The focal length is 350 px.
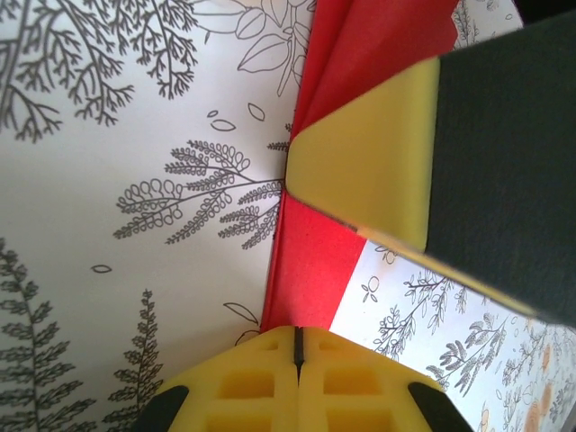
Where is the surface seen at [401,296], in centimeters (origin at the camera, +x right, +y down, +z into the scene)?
(4.3, 3.1, 13.5)

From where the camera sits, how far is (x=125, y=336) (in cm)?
6.9

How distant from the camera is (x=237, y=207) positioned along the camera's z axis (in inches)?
3.32

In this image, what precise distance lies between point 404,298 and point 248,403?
3.68 inches

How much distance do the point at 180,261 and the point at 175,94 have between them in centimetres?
3.5

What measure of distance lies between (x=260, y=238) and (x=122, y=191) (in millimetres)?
35

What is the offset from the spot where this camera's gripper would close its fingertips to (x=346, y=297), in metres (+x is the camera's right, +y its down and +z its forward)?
(0.016, -0.008, 0.019)

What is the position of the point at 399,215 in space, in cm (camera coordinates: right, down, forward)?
(2.0, 0.0, 6.4)

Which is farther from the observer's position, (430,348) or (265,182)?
(430,348)

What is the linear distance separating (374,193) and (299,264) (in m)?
0.04

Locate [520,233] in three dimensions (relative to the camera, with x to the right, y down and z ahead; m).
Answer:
(0.038, 0.003, 0.058)

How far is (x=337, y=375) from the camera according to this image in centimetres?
7.0

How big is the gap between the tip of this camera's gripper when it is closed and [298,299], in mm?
12

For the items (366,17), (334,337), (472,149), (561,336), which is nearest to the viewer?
(472,149)

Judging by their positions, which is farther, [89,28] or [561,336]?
[561,336]

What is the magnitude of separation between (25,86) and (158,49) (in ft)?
0.08

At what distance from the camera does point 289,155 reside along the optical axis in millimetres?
88

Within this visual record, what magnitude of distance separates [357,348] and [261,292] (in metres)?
0.03

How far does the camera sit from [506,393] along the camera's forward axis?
8.82 inches

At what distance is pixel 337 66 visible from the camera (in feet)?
0.34

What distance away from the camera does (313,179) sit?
3.19 inches

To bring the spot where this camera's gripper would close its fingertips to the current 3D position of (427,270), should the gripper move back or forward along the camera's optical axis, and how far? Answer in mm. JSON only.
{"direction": "forward", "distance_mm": 53}

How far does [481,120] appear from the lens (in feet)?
0.20

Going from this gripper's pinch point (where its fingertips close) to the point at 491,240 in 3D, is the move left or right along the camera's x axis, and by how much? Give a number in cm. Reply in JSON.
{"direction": "right", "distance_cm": 3.2}

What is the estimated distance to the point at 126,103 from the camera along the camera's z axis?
6.7 cm

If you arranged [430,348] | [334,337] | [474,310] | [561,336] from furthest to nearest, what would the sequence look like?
[561,336], [474,310], [430,348], [334,337]

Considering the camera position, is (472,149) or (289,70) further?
(289,70)
